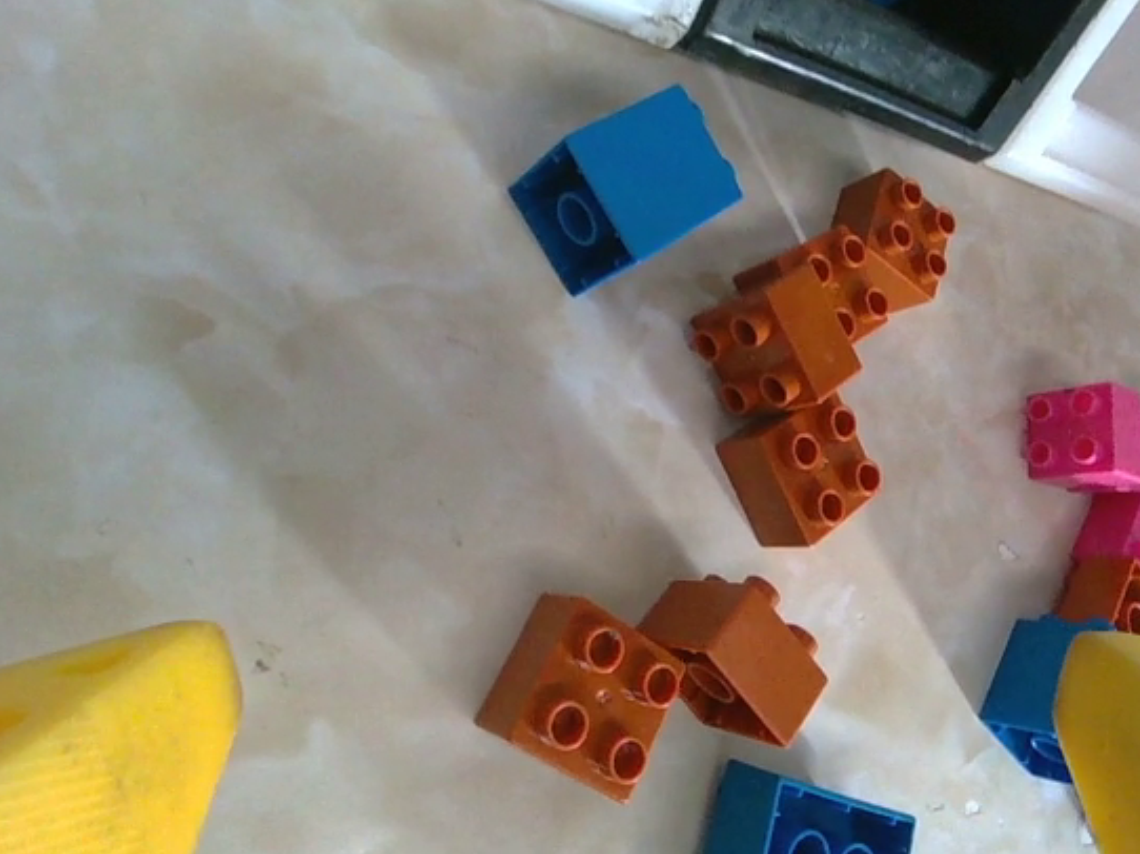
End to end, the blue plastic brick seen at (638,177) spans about five centimetres.
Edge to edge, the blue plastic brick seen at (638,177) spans three centimetres.
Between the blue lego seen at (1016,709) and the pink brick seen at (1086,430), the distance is nine centimetres.
